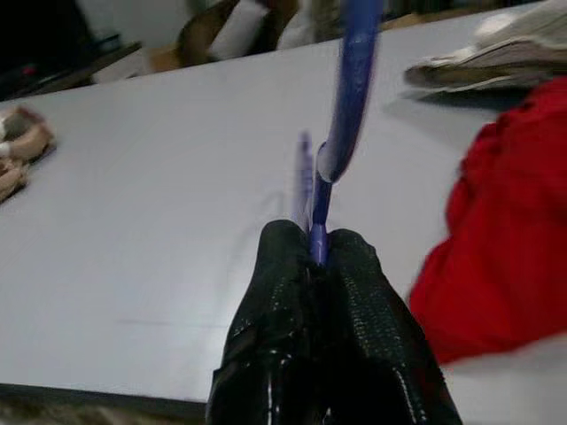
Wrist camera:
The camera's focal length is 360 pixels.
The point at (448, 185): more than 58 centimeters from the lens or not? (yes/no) no
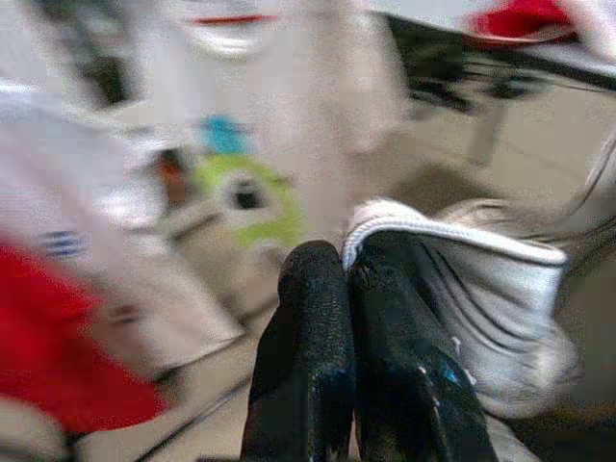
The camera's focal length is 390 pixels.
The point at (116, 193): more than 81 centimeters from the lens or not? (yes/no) no
